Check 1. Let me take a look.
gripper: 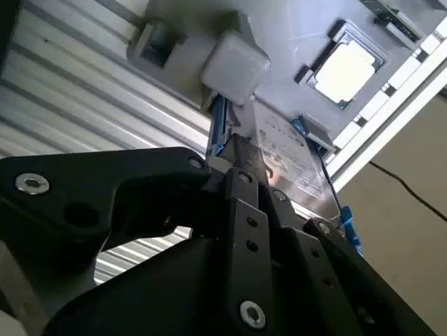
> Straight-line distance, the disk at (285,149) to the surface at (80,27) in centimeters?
21.4
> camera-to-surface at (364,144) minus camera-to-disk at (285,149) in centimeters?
9.7
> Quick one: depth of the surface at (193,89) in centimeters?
32.1
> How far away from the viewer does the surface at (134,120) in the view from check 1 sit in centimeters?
34.3
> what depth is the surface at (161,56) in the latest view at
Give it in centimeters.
30.4
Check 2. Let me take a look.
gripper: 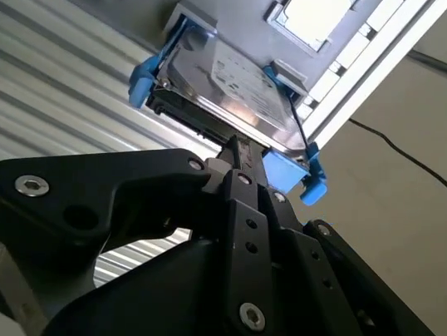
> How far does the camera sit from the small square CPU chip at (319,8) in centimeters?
26.7
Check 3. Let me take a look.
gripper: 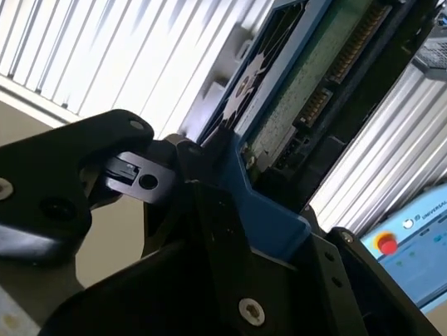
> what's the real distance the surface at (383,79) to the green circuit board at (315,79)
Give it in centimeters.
2.2
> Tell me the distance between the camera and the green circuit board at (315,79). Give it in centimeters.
11.4
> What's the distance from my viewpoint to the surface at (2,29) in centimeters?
46.0
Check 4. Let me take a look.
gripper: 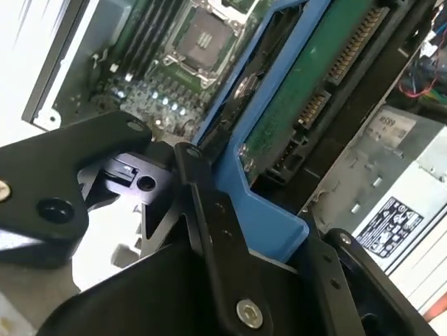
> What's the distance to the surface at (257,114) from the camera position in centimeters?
13.2
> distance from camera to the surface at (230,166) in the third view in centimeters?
12.8
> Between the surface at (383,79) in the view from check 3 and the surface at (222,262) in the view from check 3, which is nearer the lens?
surface at (222,262) in the view from check 3
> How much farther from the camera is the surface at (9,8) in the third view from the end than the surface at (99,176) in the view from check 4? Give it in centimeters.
18.2
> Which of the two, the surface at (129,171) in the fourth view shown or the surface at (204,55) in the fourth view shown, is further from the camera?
surface at (204,55) in the fourth view shown
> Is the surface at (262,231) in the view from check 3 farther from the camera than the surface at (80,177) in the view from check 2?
yes
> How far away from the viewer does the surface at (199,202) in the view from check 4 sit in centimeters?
9.1
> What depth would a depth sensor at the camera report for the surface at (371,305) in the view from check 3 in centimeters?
10.1
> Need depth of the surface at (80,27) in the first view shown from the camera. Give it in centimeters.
29.6
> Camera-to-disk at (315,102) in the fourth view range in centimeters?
11.3
